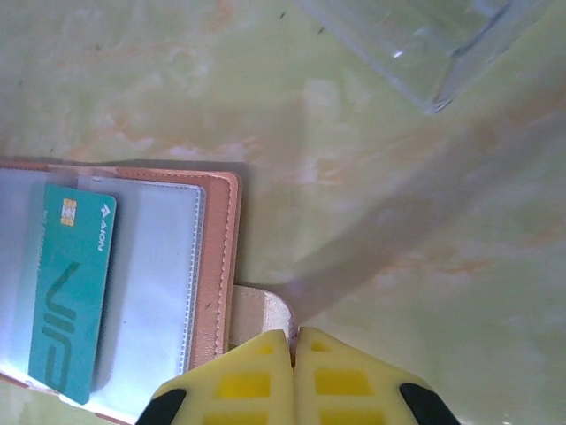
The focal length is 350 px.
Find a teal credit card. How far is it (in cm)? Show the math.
Position in the image: (77, 216)
Endpoints: (56, 390), (81, 191)
Size in pixels = √((81 - 56)² + (390 - 191)²) = 201 px
Physical size ≈ 8.5 cm
Depth = focal length × physical size / size in pixels = 350 × 8.5 / 201 = 14.8 cm
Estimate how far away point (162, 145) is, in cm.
14.4
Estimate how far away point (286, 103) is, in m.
0.13
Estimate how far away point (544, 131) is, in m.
0.10
